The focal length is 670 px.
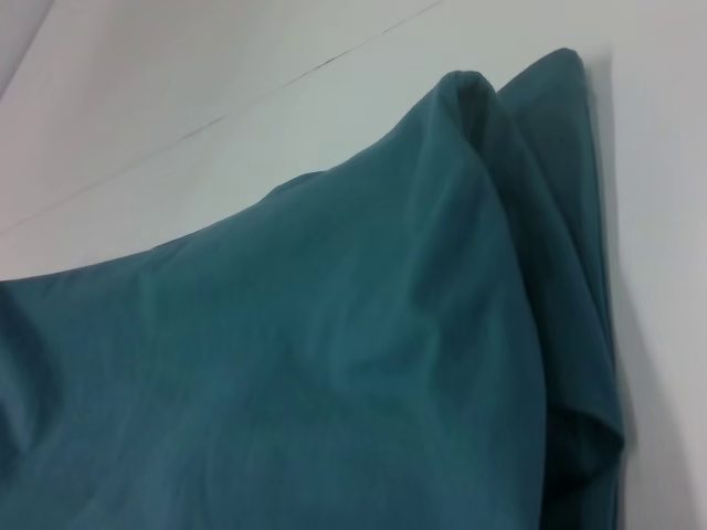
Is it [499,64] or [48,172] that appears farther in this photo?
[48,172]

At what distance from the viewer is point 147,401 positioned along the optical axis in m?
0.379

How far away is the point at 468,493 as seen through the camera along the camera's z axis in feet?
0.730

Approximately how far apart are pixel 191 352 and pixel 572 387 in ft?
0.731

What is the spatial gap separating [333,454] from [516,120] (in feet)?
0.547

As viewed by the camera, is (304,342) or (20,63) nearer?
(304,342)

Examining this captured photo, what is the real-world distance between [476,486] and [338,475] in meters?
0.065

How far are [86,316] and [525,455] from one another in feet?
1.165

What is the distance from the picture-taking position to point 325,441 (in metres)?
0.279

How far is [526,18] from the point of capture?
35.2 centimetres

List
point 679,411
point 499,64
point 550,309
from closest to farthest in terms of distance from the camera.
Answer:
point 679,411 → point 550,309 → point 499,64

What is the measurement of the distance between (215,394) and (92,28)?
735 millimetres

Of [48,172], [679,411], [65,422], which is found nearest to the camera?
[679,411]

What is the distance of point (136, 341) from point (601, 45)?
1.009 ft

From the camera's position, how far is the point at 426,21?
40.9 centimetres

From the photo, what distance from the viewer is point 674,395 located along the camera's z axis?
0.212 meters

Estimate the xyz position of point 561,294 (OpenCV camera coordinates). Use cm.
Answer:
(7.4, 1.0, 24.6)

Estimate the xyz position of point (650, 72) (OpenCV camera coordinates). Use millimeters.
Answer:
(122, -82, 283)

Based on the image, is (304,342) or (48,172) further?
(48,172)

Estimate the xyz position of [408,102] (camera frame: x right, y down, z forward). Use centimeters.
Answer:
(2.8, -9.4, 37.9)

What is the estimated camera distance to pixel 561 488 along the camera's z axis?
21.6 cm

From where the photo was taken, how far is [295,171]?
415 millimetres

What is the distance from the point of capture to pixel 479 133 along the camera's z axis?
28.6 cm
